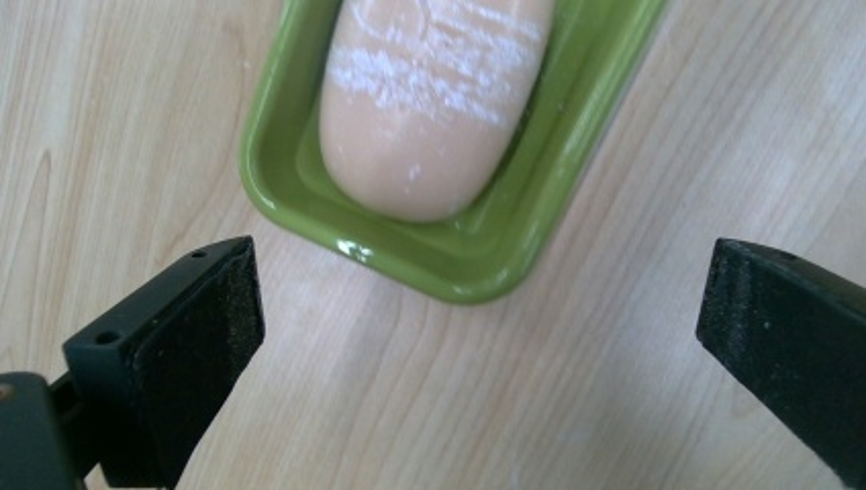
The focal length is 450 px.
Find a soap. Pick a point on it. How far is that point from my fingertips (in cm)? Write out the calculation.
Where the fingertips would meet: pixel (472, 253), depth ≈ 11.2 cm
Soap: pixel (429, 103), depth ≈ 11.8 cm
Forward = object depth − fingertip depth = 11.8 − 11.2 = 0.6 cm
Right of the fingertips ≈ -1.1 cm
Down from the fingertips ≈ -4.0 cm
Distance = √(forward² + right² + down²) = √(0.6² + (-1.1)² + (-4.0)²) = 4.2 cm
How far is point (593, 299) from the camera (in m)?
0.159
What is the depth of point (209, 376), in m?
0.074
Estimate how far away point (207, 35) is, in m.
0.162
